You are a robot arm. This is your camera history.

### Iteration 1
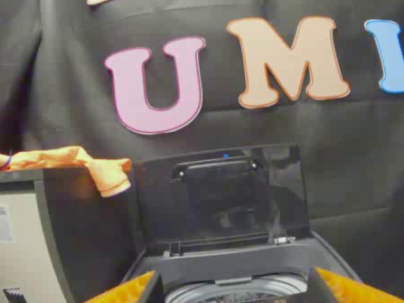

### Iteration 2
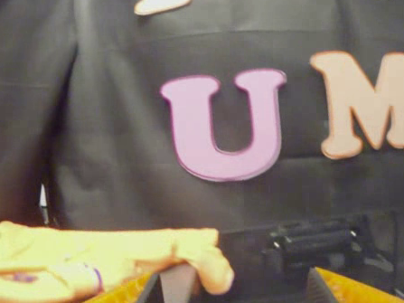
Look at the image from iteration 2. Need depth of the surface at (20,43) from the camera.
567 mm
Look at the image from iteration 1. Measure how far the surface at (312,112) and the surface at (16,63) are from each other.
909 mm
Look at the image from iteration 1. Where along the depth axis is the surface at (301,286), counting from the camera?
476 mm
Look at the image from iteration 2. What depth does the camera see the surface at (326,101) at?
671 mm
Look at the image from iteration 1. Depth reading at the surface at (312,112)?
776 mm
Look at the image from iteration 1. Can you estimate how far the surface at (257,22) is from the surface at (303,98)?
295 mm
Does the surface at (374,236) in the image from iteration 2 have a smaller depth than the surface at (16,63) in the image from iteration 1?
Yep
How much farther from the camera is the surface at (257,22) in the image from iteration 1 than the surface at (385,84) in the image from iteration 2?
135 mm
